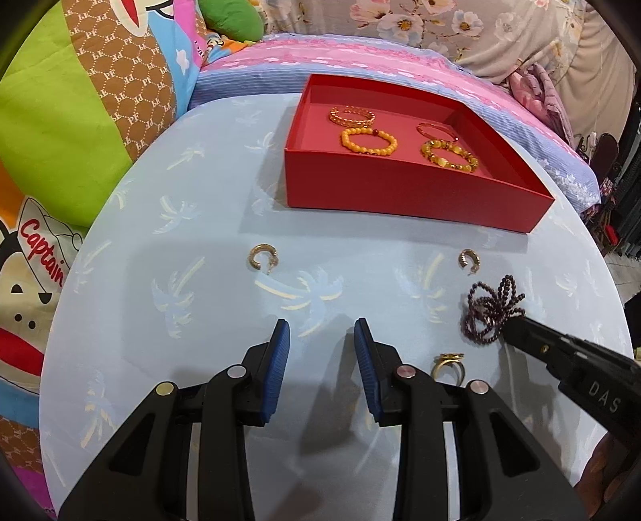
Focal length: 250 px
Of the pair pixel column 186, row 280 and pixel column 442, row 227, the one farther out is pixel column 442, row 227.
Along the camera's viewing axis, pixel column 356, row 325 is 11.8 centimetres out.
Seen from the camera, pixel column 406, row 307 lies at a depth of 13.9 centimetres.
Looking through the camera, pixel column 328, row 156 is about 14.1 centimetres away.
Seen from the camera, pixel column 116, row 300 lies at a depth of 12.5 centimetres.
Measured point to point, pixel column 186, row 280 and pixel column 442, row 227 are 19.0 centimetres apart.
